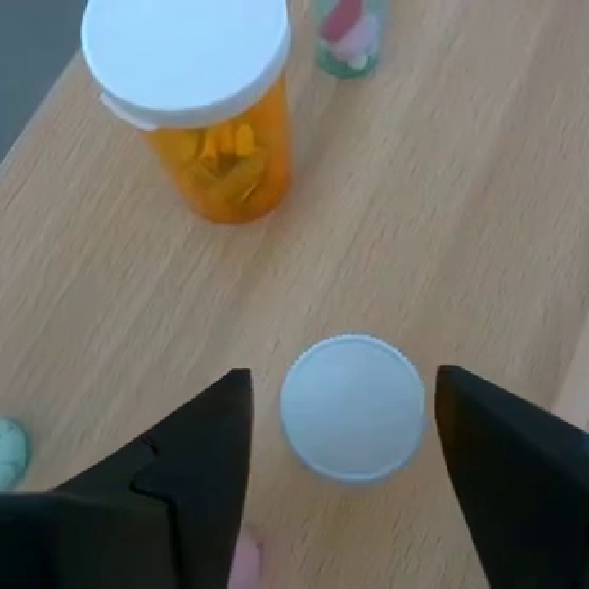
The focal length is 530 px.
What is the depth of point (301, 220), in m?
0.166
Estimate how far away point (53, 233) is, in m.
0.170
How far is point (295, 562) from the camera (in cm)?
15.6
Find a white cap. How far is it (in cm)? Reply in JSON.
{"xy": [352, 409], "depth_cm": 9.6}
